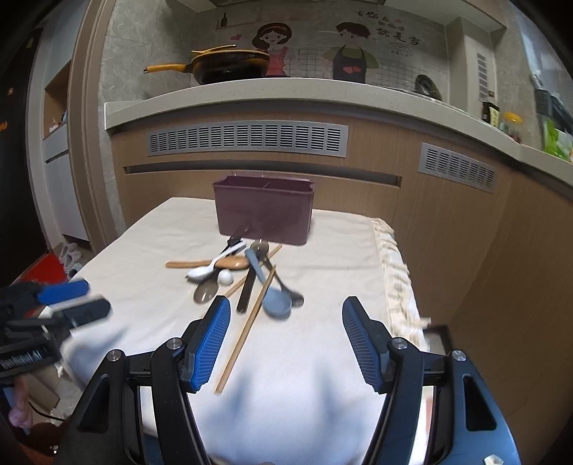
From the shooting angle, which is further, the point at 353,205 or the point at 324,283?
the point at 353,205

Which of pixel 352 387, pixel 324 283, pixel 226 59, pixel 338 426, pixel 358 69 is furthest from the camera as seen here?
pixel 358 69

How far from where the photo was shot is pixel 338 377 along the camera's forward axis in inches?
7.46

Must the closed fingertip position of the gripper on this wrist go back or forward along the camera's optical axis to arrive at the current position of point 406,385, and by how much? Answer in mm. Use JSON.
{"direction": "back", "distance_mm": 78}

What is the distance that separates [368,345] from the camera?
76mm

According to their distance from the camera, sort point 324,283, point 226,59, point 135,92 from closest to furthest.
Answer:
point 324,283 < point 226,59 < point 135,92

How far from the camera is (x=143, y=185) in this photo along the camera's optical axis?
0.625m

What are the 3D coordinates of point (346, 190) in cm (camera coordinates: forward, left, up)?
(53.2, -15.4, 13.2)

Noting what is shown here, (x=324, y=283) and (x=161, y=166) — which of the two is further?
(x=161, y=166)

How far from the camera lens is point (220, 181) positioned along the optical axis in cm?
41.2

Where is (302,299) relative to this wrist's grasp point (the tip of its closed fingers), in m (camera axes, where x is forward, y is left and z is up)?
(0.159, -0.022, -0.039)

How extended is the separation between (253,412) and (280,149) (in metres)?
0.524

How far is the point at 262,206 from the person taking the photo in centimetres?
38.4

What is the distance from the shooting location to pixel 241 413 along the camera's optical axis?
0.155m

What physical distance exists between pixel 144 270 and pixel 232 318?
19.5cm

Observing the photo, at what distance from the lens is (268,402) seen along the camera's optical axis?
6.58 inches

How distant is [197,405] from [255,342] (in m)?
0.099

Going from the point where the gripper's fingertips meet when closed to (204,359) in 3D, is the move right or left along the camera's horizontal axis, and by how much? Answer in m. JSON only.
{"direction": "left", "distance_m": 0.034}

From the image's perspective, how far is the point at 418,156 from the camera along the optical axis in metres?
0.449

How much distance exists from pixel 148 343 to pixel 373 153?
573 millimetres

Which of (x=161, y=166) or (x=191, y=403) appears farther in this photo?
(x=161, y=166)

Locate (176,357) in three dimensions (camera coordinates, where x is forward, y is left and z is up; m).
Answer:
(0.067, 0.041, -0.043)

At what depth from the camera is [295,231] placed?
399 mm

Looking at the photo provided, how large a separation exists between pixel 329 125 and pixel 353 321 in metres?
0.486

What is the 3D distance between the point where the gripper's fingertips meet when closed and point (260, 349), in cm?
12.6

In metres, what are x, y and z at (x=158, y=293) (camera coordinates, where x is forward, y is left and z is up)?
(0.283, 0.187, -0.075)

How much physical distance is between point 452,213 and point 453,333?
54.8 cm
